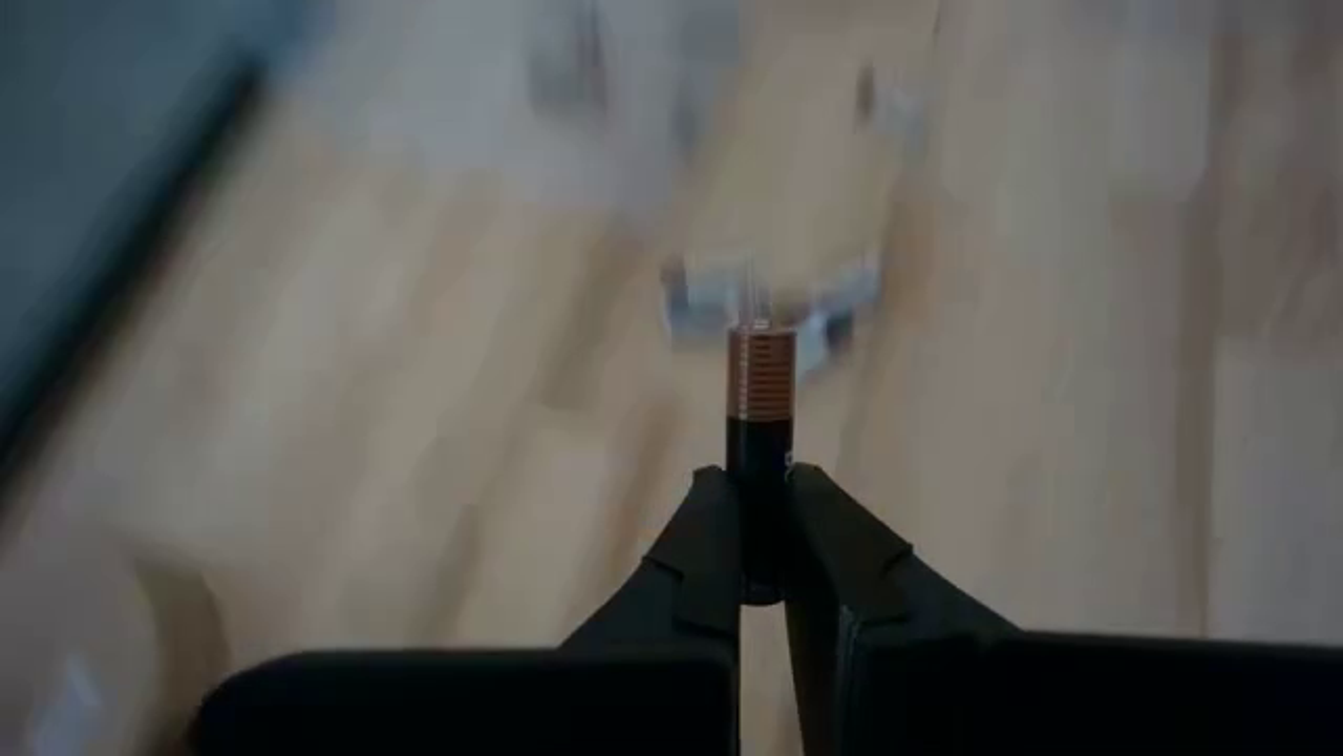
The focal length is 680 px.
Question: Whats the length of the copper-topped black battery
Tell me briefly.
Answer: I'd put the copper-topped black battery at 4.0 centimeters.

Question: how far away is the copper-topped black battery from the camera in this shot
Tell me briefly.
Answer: Maybe 10.0 centimeters.

